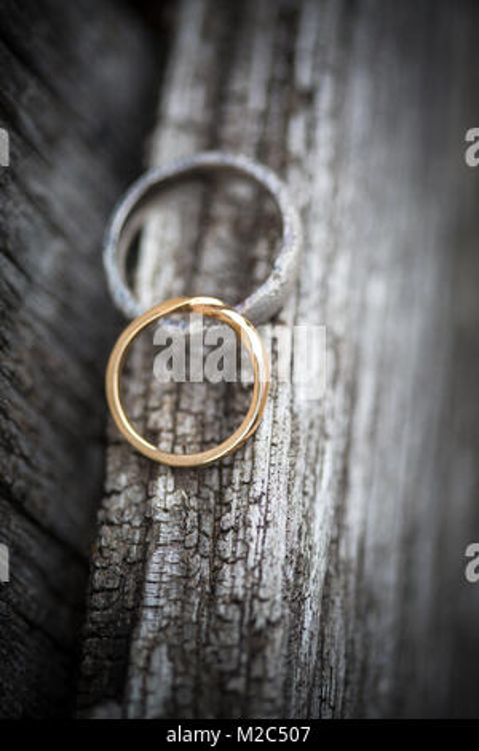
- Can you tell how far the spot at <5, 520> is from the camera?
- 9.3 centimetres
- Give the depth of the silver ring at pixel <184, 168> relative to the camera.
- 9.9 centimetres
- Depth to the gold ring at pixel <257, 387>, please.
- 8.8 centimetres
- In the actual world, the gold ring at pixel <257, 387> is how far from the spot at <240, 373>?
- 0.8 centimetres
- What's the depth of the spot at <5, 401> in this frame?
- 9.4 centimetres
